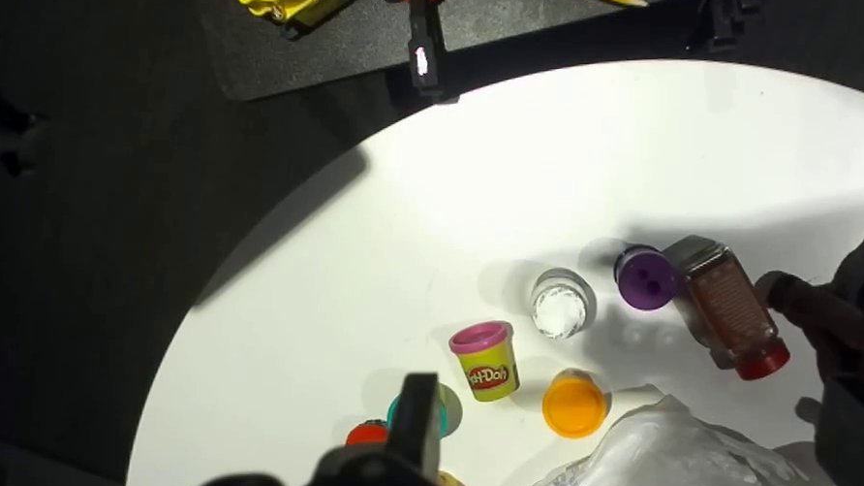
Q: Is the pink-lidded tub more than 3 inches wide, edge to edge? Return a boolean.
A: False
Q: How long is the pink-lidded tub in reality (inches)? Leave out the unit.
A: 2.6
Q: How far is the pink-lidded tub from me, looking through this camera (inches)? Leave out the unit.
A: 23.1
